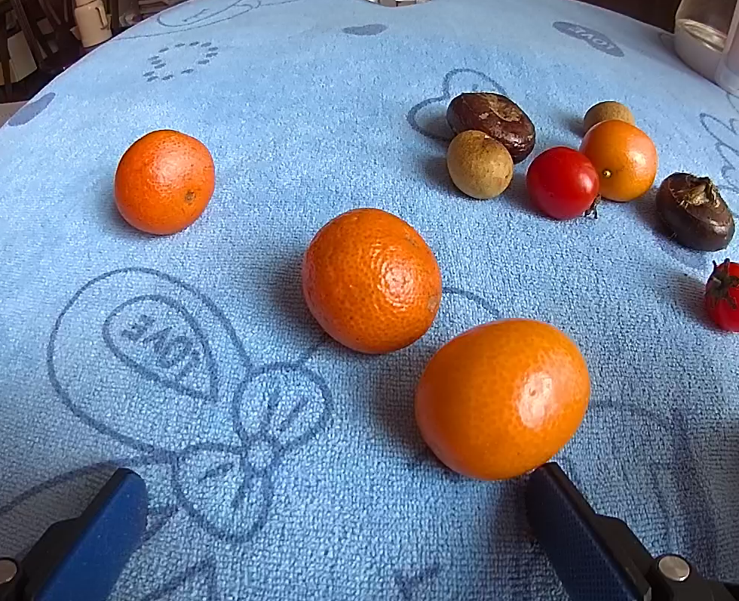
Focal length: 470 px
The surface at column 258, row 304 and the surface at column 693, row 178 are 19.3 cm apart.
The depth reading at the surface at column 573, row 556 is 7.9 cm.
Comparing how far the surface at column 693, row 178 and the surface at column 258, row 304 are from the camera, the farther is the surface at column 693, row 178.
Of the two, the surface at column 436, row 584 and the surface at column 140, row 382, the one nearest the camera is the surface at column 436, row 584.
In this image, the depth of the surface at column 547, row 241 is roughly 16.6 cm.
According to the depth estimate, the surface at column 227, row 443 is 11.1 cm from the camera.
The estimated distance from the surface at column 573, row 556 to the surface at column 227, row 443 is 8.7 cm.
